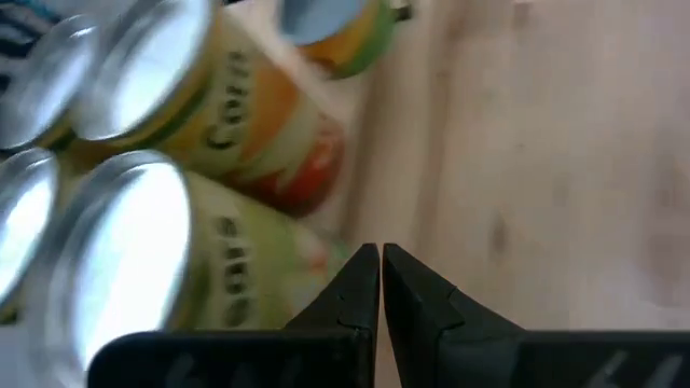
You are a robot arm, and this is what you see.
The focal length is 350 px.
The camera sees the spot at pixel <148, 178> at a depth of 9.8cm.
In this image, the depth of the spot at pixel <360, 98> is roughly 20.1cm.
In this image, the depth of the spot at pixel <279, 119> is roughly 13.7cm.
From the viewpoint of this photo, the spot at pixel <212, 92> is 11.0cm away.
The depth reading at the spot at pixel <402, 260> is 9.0cm.
